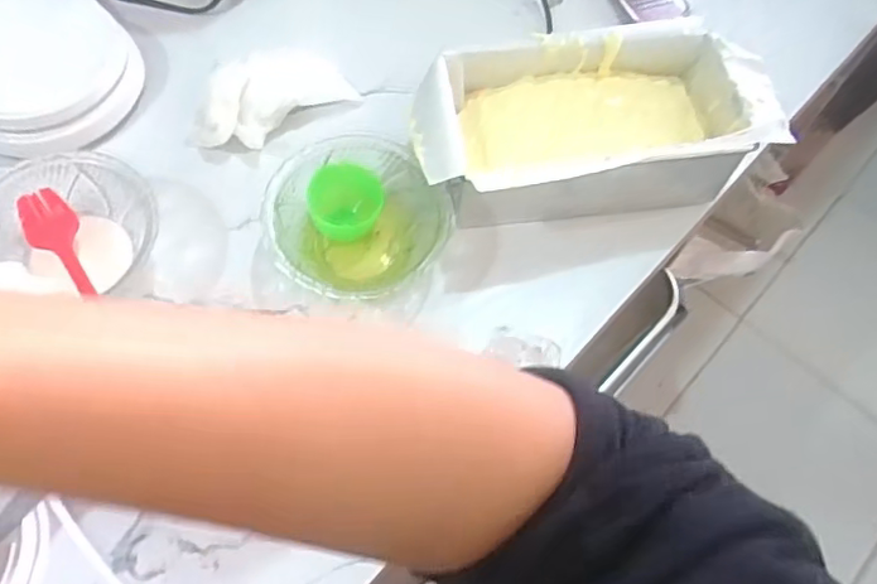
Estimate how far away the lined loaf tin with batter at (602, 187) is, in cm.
54.4
